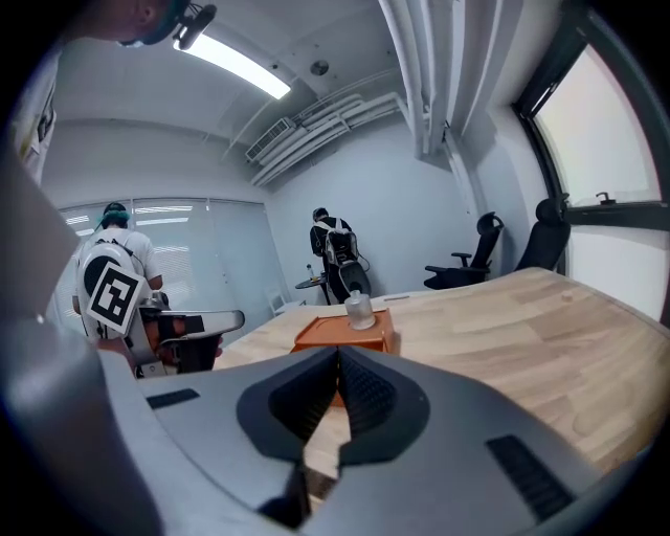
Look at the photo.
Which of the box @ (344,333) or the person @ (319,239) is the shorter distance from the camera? the box
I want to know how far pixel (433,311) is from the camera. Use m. about 0.473 m
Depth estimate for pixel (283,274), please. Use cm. about 288.0 cm
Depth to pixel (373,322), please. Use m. about 0.389 m
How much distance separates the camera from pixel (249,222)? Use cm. about 243.1 cm
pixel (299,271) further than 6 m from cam no
